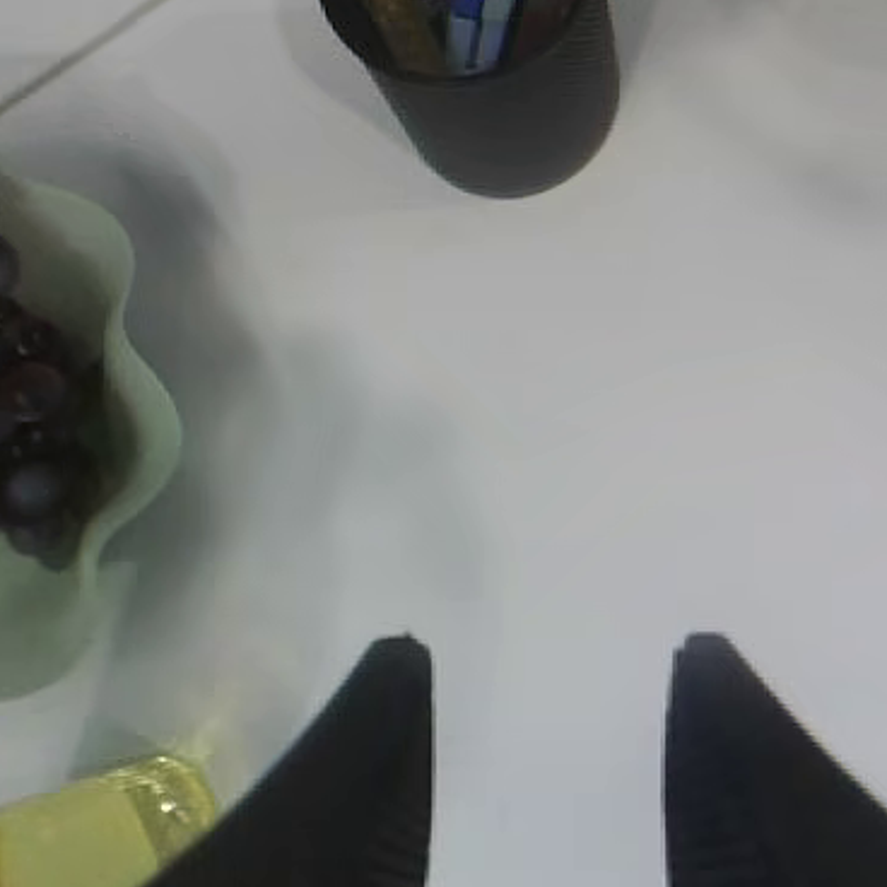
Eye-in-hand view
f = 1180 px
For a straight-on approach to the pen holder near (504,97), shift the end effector 1.0 cm to the left and 3.3 cm up.
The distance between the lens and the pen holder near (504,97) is 34.4 cm.
